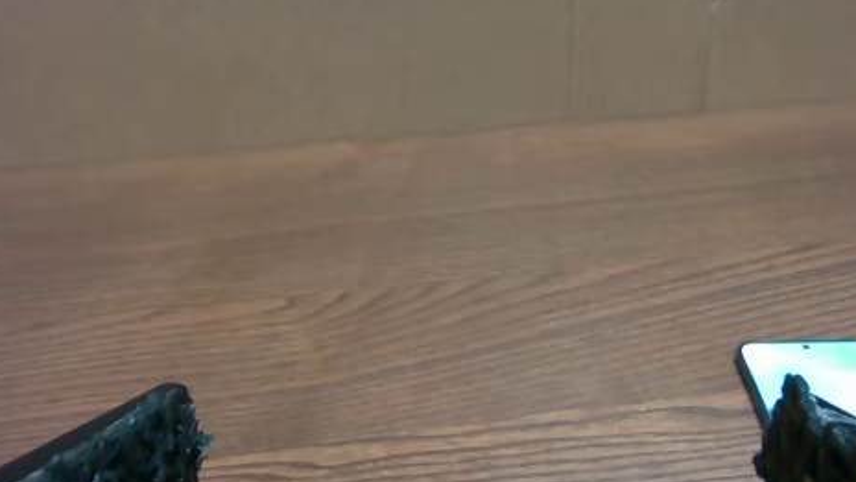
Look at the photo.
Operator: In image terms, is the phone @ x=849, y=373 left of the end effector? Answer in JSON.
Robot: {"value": false}
